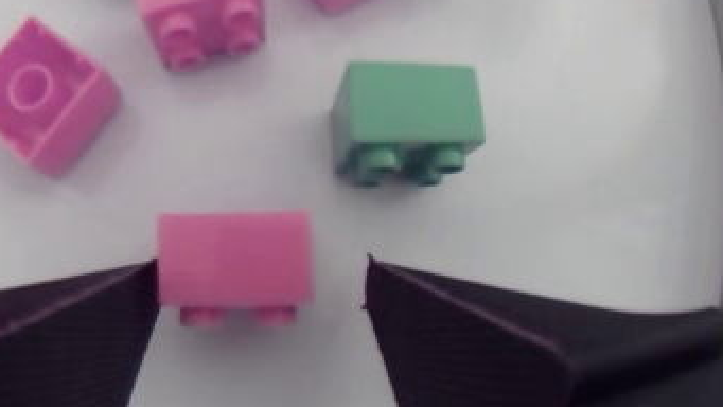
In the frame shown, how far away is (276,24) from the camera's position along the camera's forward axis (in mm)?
135

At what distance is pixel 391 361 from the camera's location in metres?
0.098

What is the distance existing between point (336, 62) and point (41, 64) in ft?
0.280

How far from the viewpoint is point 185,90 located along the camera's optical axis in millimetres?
126

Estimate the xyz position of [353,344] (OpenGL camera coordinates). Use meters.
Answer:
(-0.001, -0.038, -0.125)

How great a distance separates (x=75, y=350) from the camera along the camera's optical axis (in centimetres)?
6.0

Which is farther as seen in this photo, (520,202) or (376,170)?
(520,202)

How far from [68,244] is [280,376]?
0.222 ft

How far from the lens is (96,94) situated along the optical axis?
0.105 metres

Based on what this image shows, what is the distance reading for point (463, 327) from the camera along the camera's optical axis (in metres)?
0.071

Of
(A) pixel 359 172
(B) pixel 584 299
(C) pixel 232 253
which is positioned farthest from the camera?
(B) pixel 584 299

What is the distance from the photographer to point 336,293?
12.6 cm

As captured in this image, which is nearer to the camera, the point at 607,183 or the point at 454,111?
the point at 454,111

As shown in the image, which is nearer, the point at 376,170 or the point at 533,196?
the point at 376,170

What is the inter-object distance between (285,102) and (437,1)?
0.063m

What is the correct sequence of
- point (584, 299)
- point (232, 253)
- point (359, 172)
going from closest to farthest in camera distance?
1. point (232, 253)
2. point (359, 172)
3. point (584, 299)

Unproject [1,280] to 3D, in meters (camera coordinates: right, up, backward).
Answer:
(-0.100, -0.026, -0.107)

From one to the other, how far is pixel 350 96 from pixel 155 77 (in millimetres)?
62

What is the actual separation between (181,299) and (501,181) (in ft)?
0.314

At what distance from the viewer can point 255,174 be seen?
12.7 centimetres

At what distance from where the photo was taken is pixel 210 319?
0.311 feet

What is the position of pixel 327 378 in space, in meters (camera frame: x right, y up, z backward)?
(-0.007, -0.047, -0.122)

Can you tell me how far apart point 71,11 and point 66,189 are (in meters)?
0.059
